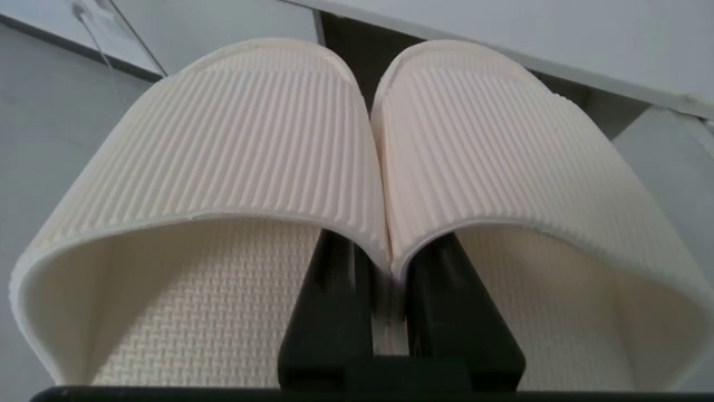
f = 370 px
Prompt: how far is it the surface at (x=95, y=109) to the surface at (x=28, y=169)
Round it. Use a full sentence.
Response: The estimated distance from the surface at (x=28, y=169) to the surface at (x=95, y=109) is 0.4 m.

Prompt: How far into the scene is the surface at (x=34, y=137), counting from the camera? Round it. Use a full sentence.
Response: The depth of the surface at (x=34, y=137) is 1.5 m.

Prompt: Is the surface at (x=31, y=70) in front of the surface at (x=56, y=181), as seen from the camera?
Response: no

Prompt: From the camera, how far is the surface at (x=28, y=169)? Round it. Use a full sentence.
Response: The camera depth at the surface at (x=28, y=169) is 1.5 m.

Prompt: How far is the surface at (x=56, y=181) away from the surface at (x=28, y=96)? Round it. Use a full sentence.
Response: The surface at (x=56, y=181) and the surface at (x=28, y=96) are 0.5 m apart.

